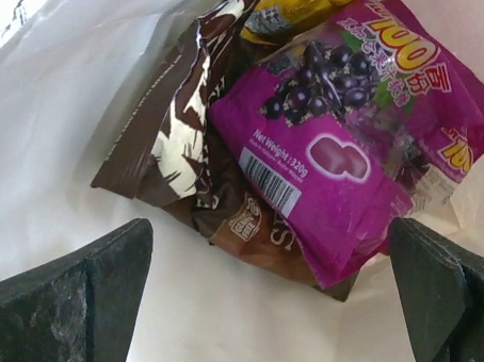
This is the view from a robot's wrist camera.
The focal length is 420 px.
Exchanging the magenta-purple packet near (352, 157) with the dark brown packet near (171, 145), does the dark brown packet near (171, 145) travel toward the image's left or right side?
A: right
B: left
A
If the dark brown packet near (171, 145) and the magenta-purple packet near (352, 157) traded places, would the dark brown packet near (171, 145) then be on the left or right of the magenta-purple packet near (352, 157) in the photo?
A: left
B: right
B
